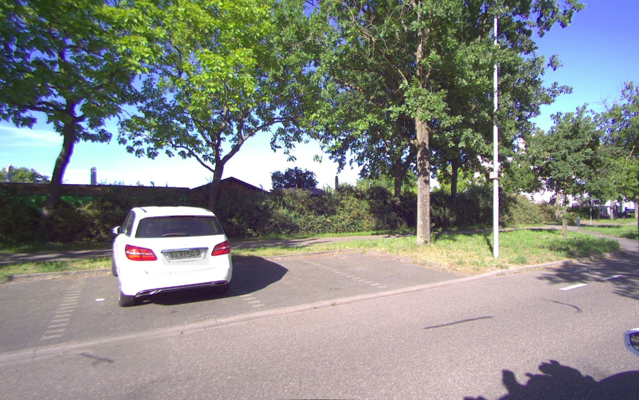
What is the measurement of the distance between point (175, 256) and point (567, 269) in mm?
9184

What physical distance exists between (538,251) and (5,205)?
18.0 meters

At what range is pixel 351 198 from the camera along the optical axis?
63.0ft

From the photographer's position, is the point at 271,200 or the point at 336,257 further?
the point at 271,200

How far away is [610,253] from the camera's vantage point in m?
11.5

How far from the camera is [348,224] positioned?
58.7ft

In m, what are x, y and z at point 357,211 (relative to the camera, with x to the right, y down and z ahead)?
(2.01, 0.49, 18.62)

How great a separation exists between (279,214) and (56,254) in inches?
336

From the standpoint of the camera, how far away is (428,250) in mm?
9921

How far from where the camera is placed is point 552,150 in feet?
50.7

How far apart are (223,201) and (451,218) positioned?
15242mm

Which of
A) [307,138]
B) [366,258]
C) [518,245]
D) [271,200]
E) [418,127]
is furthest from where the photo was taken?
[307,138]

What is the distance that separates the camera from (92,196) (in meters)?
13.1

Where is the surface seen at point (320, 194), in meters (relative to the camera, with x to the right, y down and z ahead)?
(-0.10, -0.45, 18.94)

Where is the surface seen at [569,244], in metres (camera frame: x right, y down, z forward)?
(9.36, 1.54, 12.40)

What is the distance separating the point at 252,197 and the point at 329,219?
4.38 m

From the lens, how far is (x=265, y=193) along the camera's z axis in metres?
16.1

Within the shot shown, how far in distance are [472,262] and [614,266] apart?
4026 millimetres

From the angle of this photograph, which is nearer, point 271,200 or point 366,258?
point 366,258

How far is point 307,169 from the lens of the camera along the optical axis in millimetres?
27231

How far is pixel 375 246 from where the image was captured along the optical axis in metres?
11.3

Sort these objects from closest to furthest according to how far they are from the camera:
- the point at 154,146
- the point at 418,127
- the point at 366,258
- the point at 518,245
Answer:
the point at 366,258 → the point at 418,127 → the point at 518,245 → the point at 154,146

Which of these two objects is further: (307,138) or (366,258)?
(307,138)
